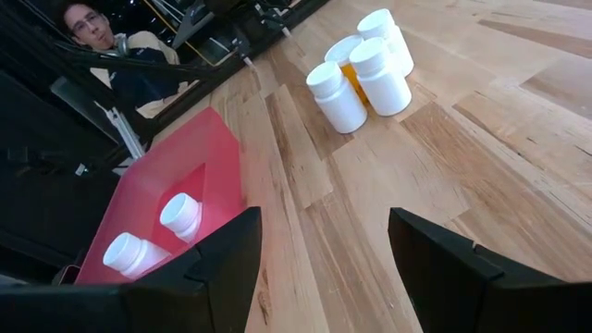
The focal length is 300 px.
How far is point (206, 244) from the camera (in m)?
0.076
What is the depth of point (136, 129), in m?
0.723
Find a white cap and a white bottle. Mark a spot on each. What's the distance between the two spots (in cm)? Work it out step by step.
White cap: pixel (326, 77), depth ≈ 29.2 cm
White bottle: pixel (381, 79), depth ≈ 28.4 cm
Offset in the image plane ≈ 5.2 cm
Depth offset = 29.2 - 28.4 = 0.8 cm
Total distance = √(offset in the image plane² + depth offset²) = √(5.2² + 0.8²) = 5.3 cm
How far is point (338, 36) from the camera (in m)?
0.510
